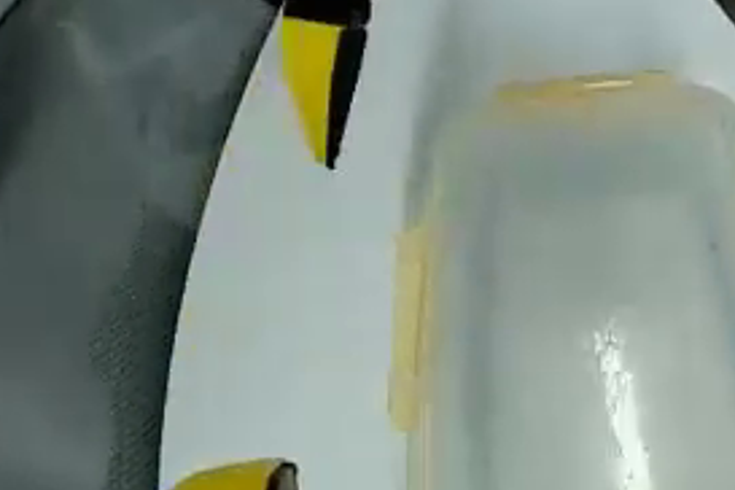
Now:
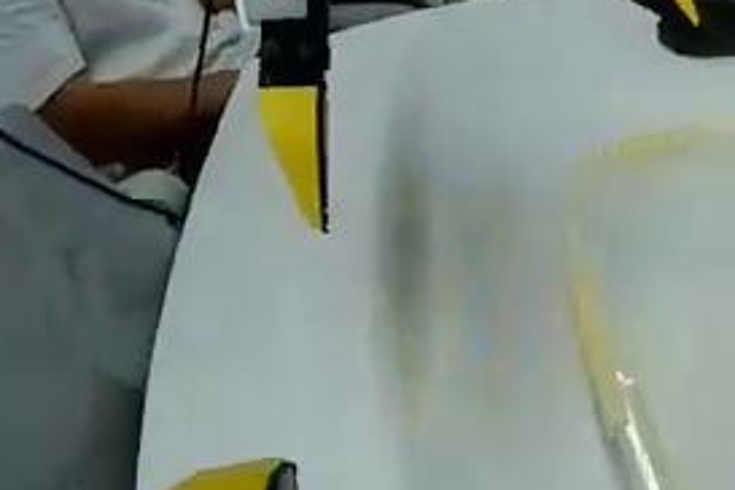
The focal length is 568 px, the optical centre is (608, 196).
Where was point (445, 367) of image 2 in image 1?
[509, 52]
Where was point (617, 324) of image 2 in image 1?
[648, 27]
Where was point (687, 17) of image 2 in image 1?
moved
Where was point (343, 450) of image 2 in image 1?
[417, 109]
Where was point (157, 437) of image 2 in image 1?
[244, 132]
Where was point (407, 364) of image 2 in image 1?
[478, 53]
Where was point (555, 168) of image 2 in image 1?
out of view
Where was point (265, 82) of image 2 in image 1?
moved
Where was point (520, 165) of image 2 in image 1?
out of view
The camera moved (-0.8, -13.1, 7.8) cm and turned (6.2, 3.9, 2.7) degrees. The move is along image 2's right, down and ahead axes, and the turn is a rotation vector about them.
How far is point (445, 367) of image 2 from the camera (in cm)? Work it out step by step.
In image 1: (509, 52)
Lens distortion: too large to triangulate
Estimated depth: about 25.8 cm
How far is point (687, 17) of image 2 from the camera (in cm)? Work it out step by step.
In image 1: it moved, so can't triangulate
Estimated depth: about 22.0 cm
